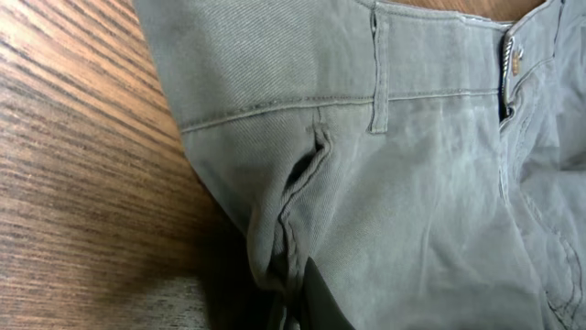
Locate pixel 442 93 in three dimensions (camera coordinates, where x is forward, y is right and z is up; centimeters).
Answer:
(15.6, 7.9, 3.8)

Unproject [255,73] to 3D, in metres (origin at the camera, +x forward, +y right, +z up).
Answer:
(0.095, -0.012, 0.029)

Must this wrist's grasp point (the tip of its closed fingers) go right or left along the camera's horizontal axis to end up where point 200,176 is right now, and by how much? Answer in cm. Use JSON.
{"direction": "left", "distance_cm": 2.7}

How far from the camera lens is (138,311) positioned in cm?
8.4

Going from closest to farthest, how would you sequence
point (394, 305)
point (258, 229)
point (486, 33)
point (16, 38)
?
point (16, 38), point (258, 229), point (394, 305), point (486, 33)

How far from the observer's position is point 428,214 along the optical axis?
0.510 feet

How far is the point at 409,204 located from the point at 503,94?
11.6 cm

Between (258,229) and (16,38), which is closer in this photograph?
(16,38)

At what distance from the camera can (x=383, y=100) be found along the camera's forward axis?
5.19 inches

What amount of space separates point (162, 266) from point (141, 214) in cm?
1.7

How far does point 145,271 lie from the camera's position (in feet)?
0.275

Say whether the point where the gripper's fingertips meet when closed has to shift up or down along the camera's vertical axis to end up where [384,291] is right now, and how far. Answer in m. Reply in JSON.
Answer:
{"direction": "down", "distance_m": 0.028}

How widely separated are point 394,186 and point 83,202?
119 mm

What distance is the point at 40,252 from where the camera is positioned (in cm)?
7.0

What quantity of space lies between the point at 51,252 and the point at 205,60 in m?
0.063

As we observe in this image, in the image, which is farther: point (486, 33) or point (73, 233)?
point (486, 33)

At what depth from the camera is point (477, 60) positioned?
0.562 ft

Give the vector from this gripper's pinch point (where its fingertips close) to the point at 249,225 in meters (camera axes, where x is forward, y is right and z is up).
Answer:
(0.002, -0.013, 0.014)

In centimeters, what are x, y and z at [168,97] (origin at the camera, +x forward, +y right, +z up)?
(8.3, -3.5, 1.9)

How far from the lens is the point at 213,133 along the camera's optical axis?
0.090 meters

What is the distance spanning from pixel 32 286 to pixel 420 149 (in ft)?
0.502

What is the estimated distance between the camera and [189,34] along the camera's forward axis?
0.082 m

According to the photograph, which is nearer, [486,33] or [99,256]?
[99,256]

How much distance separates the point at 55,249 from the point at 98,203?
0.014 metres

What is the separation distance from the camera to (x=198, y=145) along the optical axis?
89mm

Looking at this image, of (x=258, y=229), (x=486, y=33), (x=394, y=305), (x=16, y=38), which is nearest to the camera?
(x=16, y=38)

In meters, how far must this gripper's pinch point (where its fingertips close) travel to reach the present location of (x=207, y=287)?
0.028
